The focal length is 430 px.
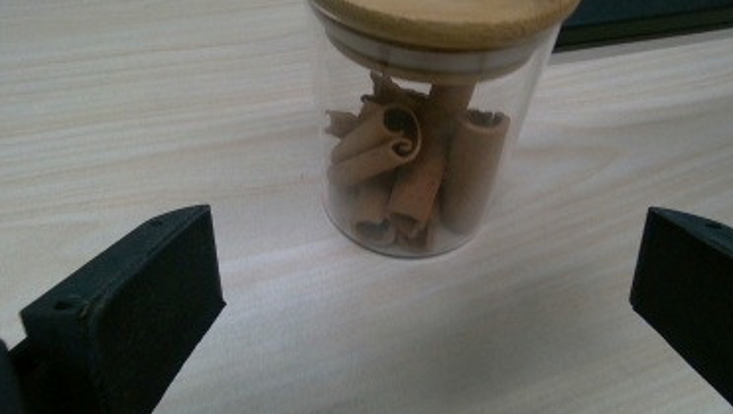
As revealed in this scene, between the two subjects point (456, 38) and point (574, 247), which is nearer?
point (456, 38)

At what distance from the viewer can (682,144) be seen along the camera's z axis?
188mm

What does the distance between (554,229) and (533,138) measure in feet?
0.163

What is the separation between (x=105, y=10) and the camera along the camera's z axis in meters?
0.250

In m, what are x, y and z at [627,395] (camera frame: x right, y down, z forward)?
(0.078, 0.056, 0.123)

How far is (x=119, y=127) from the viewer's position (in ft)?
0.623

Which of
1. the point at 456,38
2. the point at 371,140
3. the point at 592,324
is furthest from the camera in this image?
the point at 592,324

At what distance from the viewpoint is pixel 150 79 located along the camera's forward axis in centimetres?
21.1

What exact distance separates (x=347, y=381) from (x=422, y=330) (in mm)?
28

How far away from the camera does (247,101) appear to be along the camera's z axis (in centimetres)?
20.2

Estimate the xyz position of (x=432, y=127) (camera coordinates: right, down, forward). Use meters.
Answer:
(0.017, -0.020, 0.106)

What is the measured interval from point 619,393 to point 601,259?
1.85 inches

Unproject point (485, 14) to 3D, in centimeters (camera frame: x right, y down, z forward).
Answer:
(2.4, -3.9, 8.4)

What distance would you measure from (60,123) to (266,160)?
0.311 ft

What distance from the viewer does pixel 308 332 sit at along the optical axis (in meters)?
0.135

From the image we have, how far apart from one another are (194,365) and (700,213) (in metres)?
0.193

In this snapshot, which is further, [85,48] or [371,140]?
[85,48]

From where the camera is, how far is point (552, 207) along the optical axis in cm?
16.6

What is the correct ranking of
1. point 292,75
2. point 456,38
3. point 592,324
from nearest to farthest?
point 456,38, point 592,324, point 292,75

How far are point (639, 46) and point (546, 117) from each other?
0.323 ft

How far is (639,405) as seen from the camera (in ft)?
0.399

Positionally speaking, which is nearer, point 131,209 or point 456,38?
point 456,38

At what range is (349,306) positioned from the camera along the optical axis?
0.459 feet
